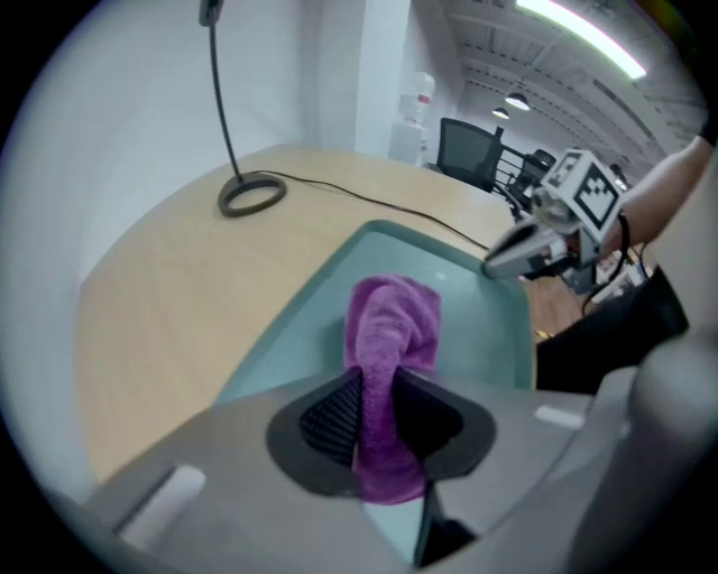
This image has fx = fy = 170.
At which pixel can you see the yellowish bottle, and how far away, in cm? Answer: can't see any yellowish bottle
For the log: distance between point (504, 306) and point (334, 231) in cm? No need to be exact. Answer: 25
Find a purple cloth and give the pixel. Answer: (396, 318)
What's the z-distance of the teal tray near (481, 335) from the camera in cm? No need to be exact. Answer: 15
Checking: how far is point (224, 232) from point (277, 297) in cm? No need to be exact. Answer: 17
